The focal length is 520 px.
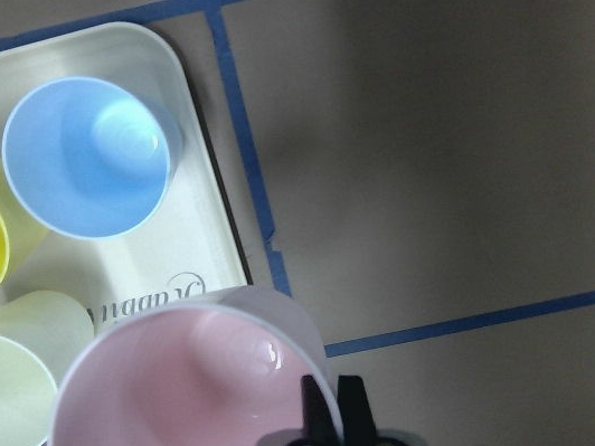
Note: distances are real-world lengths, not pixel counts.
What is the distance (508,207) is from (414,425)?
0.170 meters

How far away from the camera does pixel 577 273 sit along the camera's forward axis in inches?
13.80

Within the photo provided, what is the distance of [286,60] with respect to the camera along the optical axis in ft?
1.016

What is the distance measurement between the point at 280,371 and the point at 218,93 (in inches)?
6.85

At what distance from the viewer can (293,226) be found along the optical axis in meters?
0.337

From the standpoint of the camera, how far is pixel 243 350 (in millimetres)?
223

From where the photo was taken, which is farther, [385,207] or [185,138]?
[385,207]

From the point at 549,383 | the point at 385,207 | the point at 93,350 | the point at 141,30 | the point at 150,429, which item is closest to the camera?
the point at 93,350

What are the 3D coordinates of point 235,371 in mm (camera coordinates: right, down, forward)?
(-27, 64, 222)

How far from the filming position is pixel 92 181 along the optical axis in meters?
0.295

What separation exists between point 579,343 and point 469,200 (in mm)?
134

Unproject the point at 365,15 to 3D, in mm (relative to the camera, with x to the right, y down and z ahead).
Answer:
(40, -122, 304)

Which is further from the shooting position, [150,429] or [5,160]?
[5,160]

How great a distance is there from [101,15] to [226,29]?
7.3 cm

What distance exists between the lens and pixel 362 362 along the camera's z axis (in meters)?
0.364

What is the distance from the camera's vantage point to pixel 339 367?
364 millimetres

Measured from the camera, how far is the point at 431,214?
0.337 meters

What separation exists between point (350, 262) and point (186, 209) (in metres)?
0.112

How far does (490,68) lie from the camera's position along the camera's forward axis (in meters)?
0.314

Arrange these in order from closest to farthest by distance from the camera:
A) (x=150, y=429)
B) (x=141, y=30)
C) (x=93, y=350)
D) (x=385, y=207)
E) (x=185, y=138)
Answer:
(x=93, y=350), (x=150, y=429), (x=141, y=30), (x=185, y=138), (x=385, y=207)

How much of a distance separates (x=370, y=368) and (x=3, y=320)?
23.3 centimetres

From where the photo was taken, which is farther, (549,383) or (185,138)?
(549,383)

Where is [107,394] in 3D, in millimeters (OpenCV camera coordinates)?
(-61, 55, 166)
